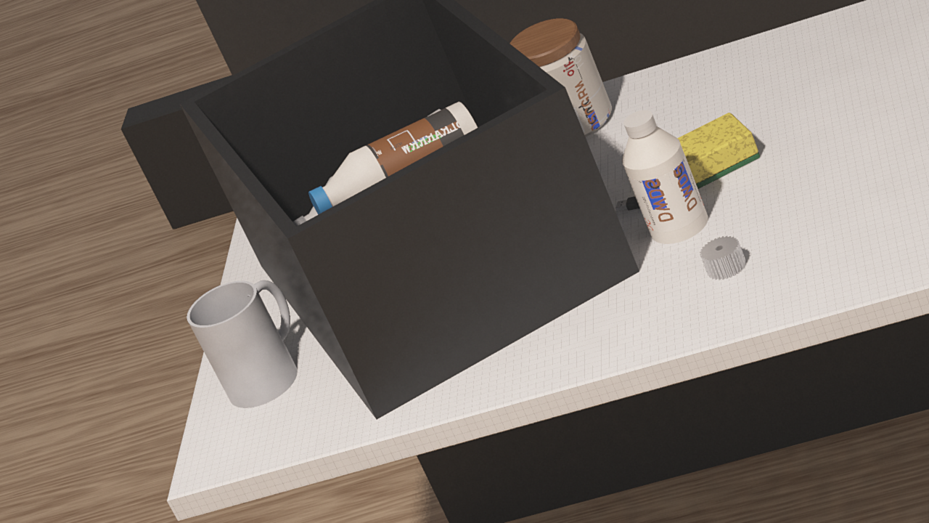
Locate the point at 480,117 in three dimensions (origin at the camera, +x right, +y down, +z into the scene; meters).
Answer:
(0.017, -0.159, 2.603)

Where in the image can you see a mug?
(244,341)

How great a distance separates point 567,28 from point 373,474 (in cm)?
112.1

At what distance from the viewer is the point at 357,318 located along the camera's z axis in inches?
88.14

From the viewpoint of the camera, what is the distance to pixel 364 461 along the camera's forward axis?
7.457 ft

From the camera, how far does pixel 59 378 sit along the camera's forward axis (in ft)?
13.471

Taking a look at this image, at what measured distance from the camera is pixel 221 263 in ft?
13.898

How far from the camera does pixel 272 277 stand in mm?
2569

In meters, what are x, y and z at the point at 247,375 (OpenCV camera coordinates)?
(-0.219, 0.115, 2.371)

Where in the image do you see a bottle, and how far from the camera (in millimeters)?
[662,181], 2315 millimeters

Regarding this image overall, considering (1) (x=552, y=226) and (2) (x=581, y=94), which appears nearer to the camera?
(1) (x=552, y=226)

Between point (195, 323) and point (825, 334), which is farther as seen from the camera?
point (195, 323)

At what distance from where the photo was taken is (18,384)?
13.588 ft

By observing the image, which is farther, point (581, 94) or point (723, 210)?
point (581, 94)

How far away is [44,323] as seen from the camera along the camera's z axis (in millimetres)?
4296

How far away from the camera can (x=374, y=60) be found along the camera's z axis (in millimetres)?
2572

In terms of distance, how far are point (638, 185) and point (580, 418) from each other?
0.906 meters

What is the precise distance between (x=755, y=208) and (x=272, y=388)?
52.0 centimetres

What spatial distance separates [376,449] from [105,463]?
5.360 feet
